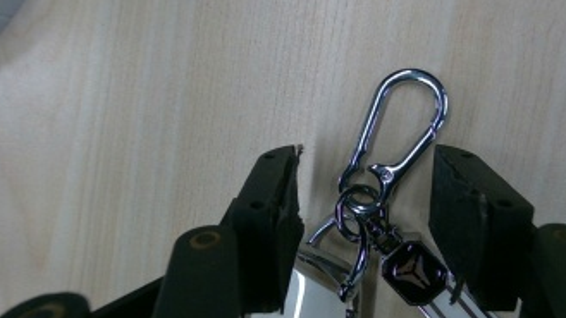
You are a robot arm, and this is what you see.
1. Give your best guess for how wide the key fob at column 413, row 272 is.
1.8 cm.
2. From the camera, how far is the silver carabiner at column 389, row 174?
11.1 cm.
